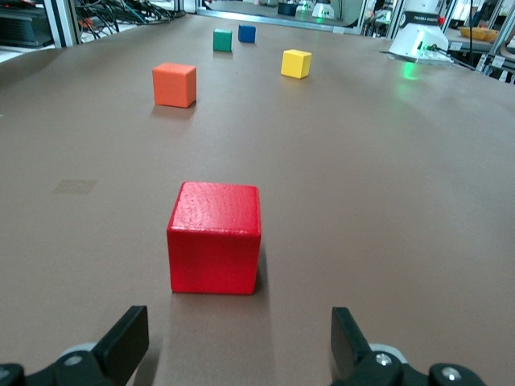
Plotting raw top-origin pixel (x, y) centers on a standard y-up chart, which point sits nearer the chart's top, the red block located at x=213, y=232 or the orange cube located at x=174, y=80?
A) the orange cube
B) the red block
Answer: B
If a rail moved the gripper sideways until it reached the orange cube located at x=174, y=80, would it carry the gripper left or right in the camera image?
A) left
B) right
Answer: A
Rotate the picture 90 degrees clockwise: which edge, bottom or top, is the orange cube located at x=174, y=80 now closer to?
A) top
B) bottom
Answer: A
